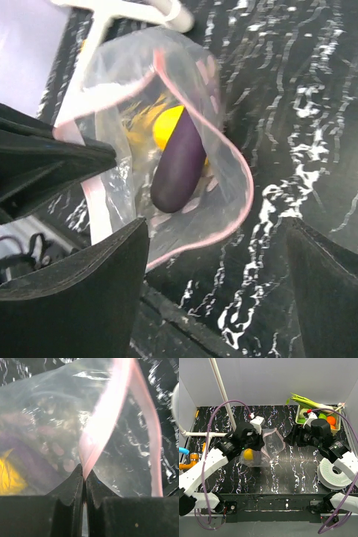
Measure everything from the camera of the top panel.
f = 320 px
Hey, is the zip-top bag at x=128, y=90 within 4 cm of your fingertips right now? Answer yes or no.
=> no
